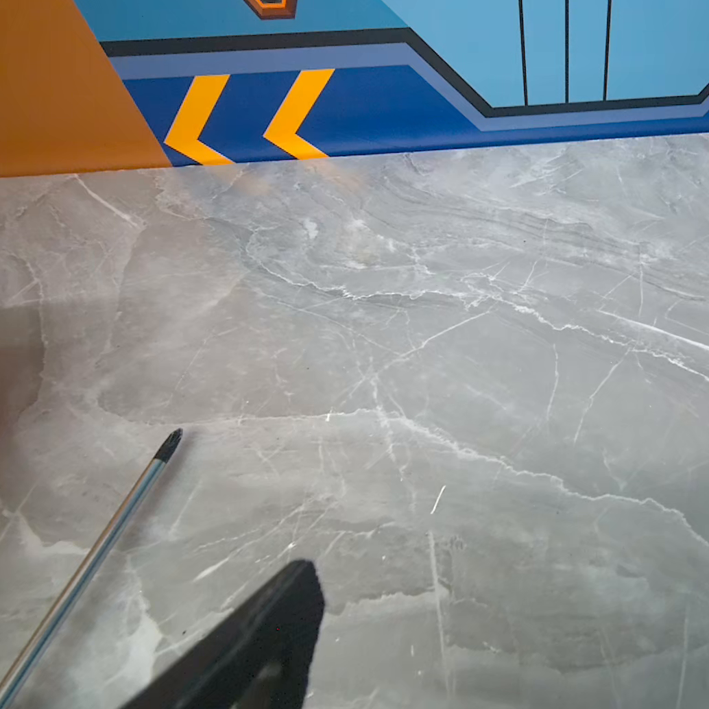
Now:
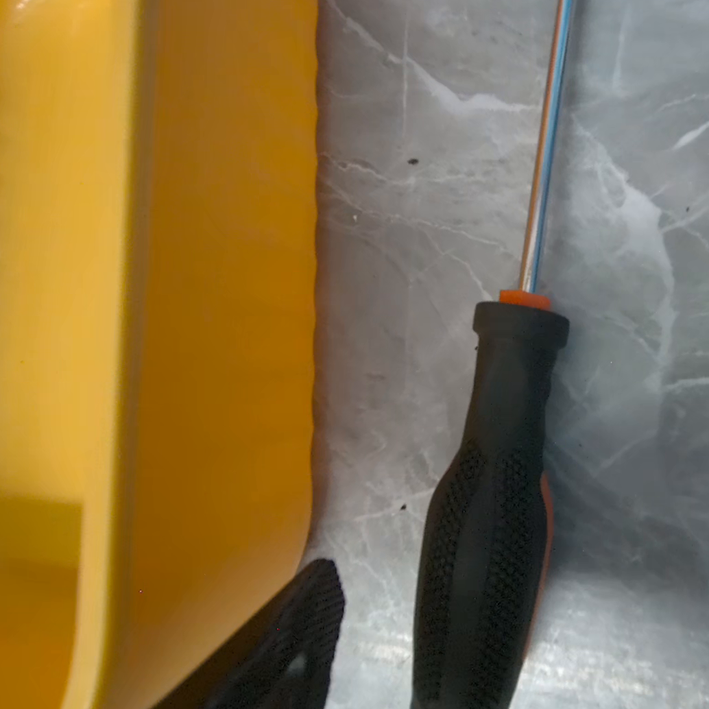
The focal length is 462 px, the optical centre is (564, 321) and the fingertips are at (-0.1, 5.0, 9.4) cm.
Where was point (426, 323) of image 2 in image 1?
out of view
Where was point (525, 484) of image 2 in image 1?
out of view
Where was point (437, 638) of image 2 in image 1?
out of view
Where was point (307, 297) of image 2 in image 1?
out of view
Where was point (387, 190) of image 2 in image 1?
out of view
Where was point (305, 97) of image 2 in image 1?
out of view
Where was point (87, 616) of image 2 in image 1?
out of view
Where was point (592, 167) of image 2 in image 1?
[124, 600]
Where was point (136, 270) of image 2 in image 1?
out of view
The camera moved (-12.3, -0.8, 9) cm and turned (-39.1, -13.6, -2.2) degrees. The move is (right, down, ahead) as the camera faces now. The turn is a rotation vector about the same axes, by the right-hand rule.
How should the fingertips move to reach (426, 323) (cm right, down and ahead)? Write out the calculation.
Match in image 1: out of view, so can't triangulate
Depth ≈ 13.8 cm
Right of the camera = (x − centre x) × depth ÷ focal length = (426 − 564) × 13.8 ÷ 462 = -4.1 cm
Down from the camera = (y − centre y) × depth ÷ focal length = (323 − 321) × 13.8 ÷ 462 = 0.1 cm
Offset = (right, down, depth) − fingertips = (-4.1, 0.1, 13.8) − (-0.1, 5.0, 9.4) = (-4.0, -4.9, 4.4) cm
If I closed now, would that point be between the fingertips? no
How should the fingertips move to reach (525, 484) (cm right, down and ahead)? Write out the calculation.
Match in image 1: out of view, so can't triangulate
Depth ≈ 10.7 cm
Right of the camera ≈ -0.9 cm
Down from the camera ≈ 3.6 cm
Offset = (right, down, depth) − fingertips = (-0.9, 3.6, 10.7) − (-0.1, 5.0, 9.4) = (-0.8, -1.4, 1.3) cm
If I closed now, would that point be between the fingertips? no
